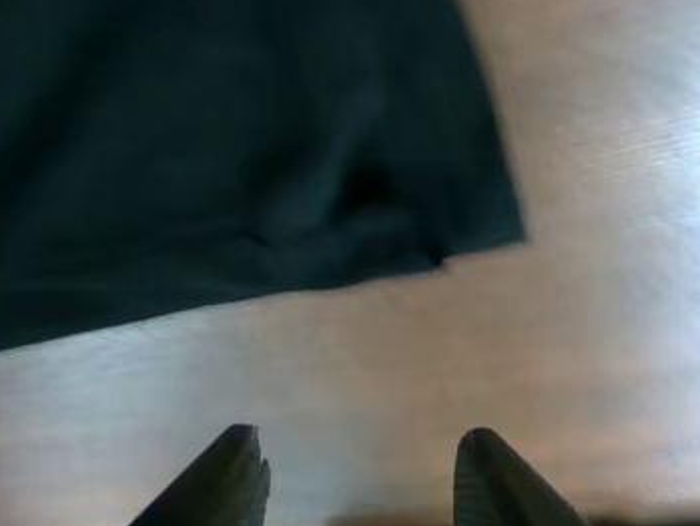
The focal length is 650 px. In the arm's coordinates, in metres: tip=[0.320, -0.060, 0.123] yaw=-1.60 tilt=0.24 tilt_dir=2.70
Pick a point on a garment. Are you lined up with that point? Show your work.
Garment: pixel (107, 105)
Going straight down, the gripper lands at: (401, 80)
Error right in the image ≈ -0.095 m
Error up in the image ≈ -0.014 m
Image right, in the arm's axes = (cos(yaw), sin(yaw)) = (cos(-1.60), sin(-1.60)) = (-0.029, -1.000)
Image up, in the arm's axes = (-sin(yaw), cos(yaw)) = (1.000, -0.029)
Move = error right × image right + error up × image up = -0.095 × (-0.029, -1.000) + (-0.014) × (1.000, -0.029) = (-0.011, 0.095) m
New position = tip + move = (0.320, -0.060) + (-0.011, 0.095) = (0.309, 0.035) m
Length of the move = √((-0.011)² + 0.095²) = 0.096 m
Lined up (within 0.02 m)? 0.096 ≥ 0.02, so no
